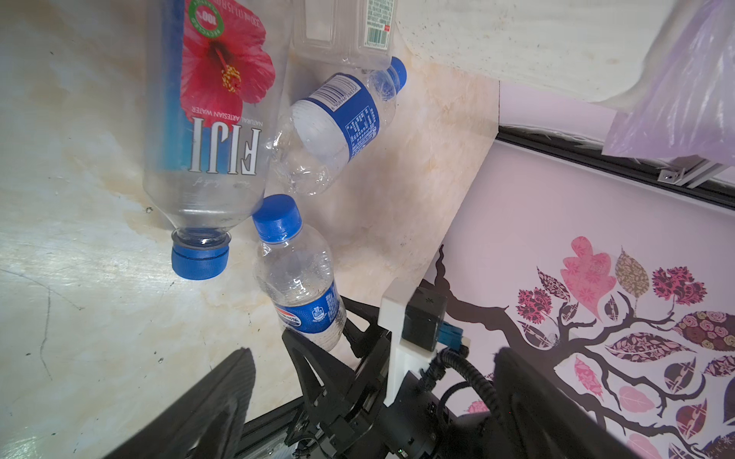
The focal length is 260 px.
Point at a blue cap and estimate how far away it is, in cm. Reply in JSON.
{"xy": [276, 220], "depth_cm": 17.4}
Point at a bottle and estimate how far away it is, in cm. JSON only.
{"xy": [294, 273], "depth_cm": 19.7}
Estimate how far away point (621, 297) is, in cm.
60.6
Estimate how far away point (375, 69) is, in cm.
19.0
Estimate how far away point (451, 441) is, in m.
0.199
